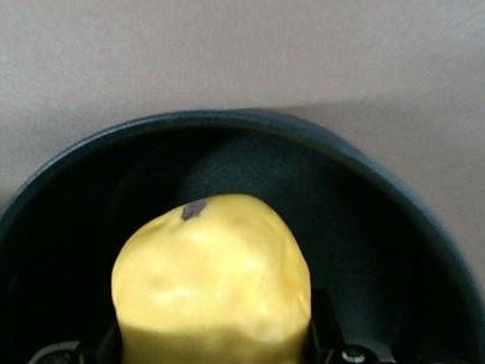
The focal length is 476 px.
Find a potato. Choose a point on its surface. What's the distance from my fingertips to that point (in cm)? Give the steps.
Where the fingertips would meet: at (220, 312), depth ≈ 16.4 cm
Potato: at (210, 315), depth ≈ 12.4 cm
Ahead = object depth - fingertip depth = 12.4 - 16.4 = -4.0 cm
Right of the fingertips ≈ 0.0 cm
Down from the fingertips ≈ -1.4 cm
Distance = sqrt(ahead^2 + right^2 + down^2) = sqrt((-4.0)^2 + 0.0^2 + (-1.4)^2) = 4.2 cm
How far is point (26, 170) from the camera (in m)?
0.233
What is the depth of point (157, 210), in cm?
21.9
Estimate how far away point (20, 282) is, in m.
0.169
